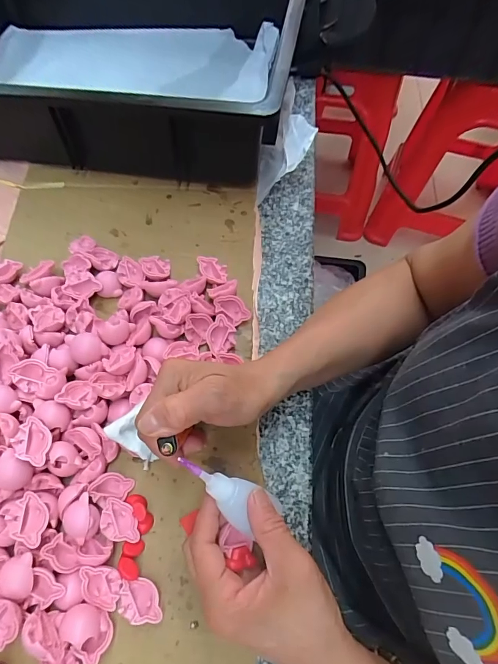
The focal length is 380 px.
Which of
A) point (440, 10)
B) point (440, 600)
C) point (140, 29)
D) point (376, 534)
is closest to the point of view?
point (440, 600)

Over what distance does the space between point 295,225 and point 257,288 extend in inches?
3.86

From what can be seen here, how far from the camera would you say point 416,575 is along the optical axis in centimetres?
22.3

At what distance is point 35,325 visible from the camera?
0.331 metres

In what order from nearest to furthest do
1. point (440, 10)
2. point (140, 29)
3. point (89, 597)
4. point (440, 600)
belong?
point (440, 600), point (89, 597), point (140, 29), point (440, 10)

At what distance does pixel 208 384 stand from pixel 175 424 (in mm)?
34

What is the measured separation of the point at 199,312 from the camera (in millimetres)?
365

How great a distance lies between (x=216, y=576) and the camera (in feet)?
0.721

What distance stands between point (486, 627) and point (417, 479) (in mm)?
82

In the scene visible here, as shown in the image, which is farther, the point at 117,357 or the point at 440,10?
the point at 440,10

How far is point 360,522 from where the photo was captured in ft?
1.108

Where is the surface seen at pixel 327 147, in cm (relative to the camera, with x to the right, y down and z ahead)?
(29.2, -72.2, 172.6)

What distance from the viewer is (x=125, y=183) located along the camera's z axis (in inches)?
18.34

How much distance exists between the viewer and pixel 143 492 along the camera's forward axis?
0.298 m

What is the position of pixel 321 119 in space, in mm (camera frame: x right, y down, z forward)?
(247, -767, 1597)

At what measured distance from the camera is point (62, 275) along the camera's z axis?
0.393 metres

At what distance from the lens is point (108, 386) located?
0.306 meters

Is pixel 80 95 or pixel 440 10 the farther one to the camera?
pixel 440 10

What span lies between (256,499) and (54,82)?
2.020 feet

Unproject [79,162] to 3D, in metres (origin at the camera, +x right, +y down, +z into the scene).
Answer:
(-0.202, -0.190, 0.455)

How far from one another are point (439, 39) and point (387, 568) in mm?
1131

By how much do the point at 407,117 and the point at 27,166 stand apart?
139.7cm

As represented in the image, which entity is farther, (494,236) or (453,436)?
(494,236)
